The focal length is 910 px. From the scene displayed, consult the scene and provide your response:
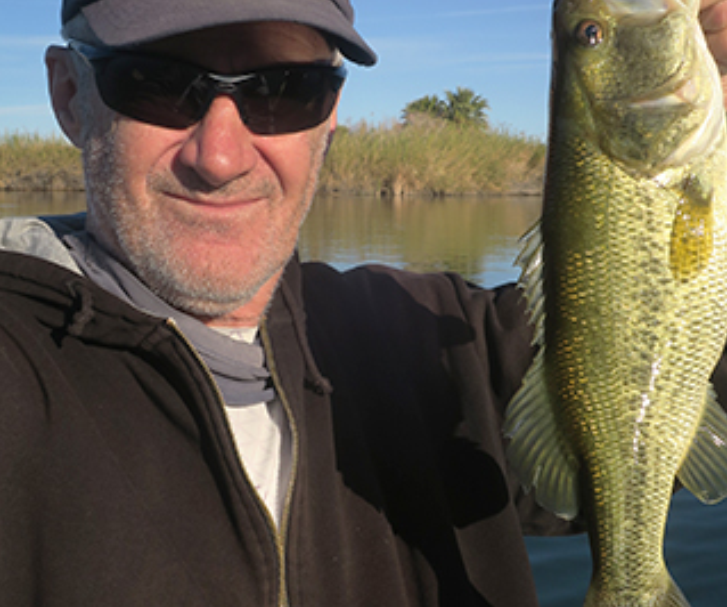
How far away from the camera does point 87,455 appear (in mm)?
1866

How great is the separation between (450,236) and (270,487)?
54.7 ft

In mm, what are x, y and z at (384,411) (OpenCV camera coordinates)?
(53, 275, 2318)

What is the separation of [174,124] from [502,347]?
1.07 meters

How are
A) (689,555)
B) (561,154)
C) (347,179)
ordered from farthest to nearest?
(347,179), (689,555), (561,154)

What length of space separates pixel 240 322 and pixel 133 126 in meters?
0.59

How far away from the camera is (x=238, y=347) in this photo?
2262mm

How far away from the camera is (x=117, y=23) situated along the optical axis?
7.52ft

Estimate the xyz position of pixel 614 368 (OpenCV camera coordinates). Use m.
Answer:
(0.49, 0.13, 1.75)

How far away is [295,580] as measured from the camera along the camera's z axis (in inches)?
77.7

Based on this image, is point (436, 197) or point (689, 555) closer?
point (689, 555)

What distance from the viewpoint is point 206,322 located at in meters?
2.47

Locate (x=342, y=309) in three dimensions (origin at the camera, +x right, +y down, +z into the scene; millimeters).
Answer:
(-57, 15, 2554)

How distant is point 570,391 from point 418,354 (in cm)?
72

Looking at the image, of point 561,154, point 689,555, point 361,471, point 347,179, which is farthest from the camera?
point 347,179

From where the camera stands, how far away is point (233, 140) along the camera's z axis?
7.78 ft

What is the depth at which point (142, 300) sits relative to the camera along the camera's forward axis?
92.5 inches

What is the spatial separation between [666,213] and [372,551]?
40.1 inches

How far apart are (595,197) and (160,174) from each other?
119cm

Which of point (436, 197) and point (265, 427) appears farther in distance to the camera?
point (436, 197)

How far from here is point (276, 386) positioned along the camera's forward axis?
7.07 ft

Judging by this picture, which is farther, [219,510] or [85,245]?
[85,245]

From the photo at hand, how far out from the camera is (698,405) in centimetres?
178
